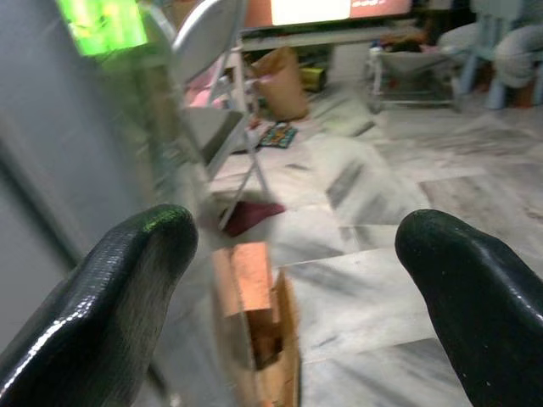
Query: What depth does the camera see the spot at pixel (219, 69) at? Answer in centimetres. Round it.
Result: Roughly 100 cm from the viewpoint.
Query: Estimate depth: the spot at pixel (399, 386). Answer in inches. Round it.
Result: I'd estimate 31 in.
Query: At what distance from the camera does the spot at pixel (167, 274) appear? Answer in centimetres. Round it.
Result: Around 8 cm.
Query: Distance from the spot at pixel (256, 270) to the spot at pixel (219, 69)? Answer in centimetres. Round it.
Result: Around 59 cm, point to point.
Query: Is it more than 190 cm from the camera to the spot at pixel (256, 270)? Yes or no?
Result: no
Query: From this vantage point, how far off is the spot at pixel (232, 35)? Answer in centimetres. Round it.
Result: Maybe 93 cm.
